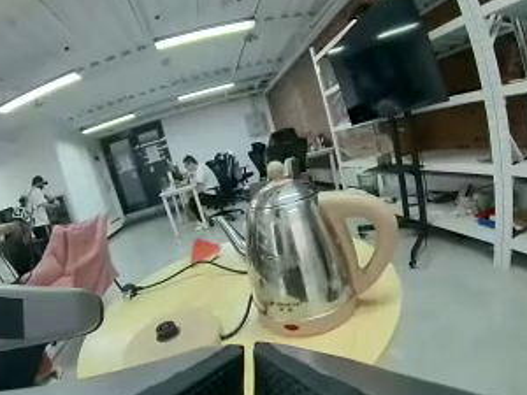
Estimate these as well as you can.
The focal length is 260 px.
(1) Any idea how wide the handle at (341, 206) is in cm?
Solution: 7.6 centimetres
